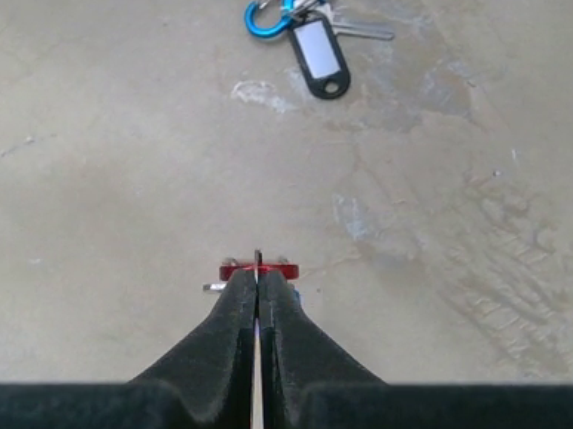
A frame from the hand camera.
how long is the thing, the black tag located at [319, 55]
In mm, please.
45 millimeters
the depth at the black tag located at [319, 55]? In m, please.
0.289 meters
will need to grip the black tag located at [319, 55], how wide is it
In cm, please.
2.1 centimeters
